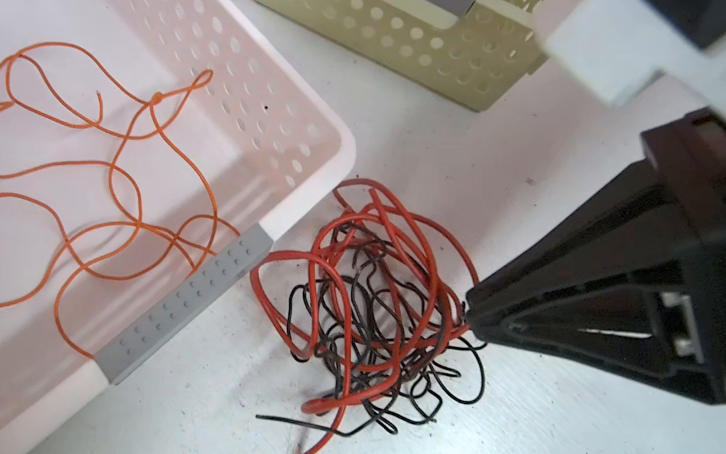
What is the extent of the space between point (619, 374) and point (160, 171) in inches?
9.44

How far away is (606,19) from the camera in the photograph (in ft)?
0.418

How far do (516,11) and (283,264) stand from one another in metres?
0.190

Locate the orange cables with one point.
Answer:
(33, 169)

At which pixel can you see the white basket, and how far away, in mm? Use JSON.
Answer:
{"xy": [306, 137], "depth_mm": 234}

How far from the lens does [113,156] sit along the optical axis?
0.829 ft

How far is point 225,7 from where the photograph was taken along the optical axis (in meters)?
0.221

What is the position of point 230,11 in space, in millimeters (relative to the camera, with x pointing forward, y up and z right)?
(221, 99, -67)

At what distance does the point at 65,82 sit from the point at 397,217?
0.741 ft

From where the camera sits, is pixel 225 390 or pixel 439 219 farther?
pixel 439 219

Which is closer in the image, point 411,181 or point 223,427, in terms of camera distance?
point 223,427

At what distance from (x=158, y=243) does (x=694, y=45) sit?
0.230m

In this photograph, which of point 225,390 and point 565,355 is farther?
point 225,390

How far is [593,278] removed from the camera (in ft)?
0.564

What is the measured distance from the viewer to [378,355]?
0.269m

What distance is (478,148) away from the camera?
1.170 feet

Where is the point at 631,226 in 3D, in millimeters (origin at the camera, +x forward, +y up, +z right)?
(173, 0, 85)

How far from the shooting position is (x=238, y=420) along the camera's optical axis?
0.754 feet

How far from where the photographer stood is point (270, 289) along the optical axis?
0.856ft
